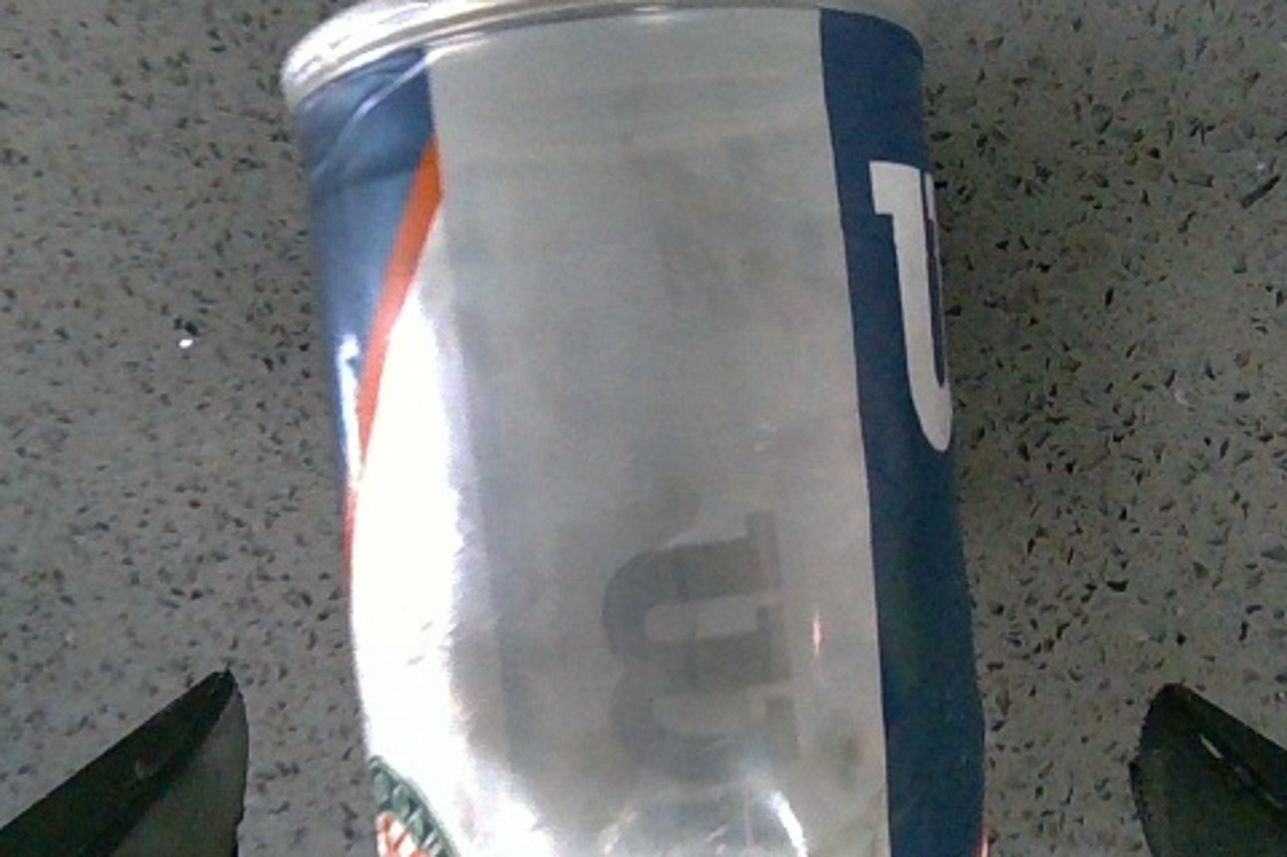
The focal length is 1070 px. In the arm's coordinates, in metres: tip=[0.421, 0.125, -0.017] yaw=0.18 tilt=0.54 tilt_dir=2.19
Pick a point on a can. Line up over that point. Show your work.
Can: at (622, 188)
Where the gripper would land: (673, 710)
Gap right in the image ≈ -0.005 m
Gap up in the image ≈ 0.049 m
Image right, in the arm's axes = (cos(yaw), sin(yaw)) = (cos(0.18), sin(0.18)) = (0.984, 0.179)
Image up, in the arm's axes = (-sin(yaw), cos(yaw)) = (-0.179, 0.984)
Move = gap right × image right + gap up × image up = -0.005 × (0.984, 0.179) + 0.049 × (-0.179, 0.984) = (-0.014, 0.047) m
New position = tip + move = (0.421, 0.125) + (-0.014, 0.047) = (0.407, 0.172) m
Length of the move = √((-0.014)² + 0.047²) = 0.049 m
Lined up already (within 0.02 m)? 0.049 ≥ 0.02, so no
